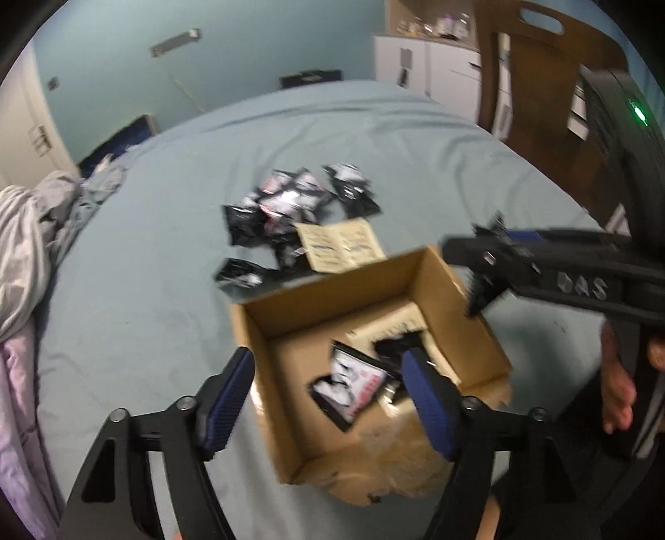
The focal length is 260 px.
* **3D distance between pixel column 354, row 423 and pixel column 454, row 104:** 1.510 metres
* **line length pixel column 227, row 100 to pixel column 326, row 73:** 0.681 metres
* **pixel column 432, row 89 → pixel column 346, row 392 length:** 1.619 metres
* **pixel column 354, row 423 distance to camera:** 0.194 metres
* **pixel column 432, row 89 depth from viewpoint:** 1.090 metres
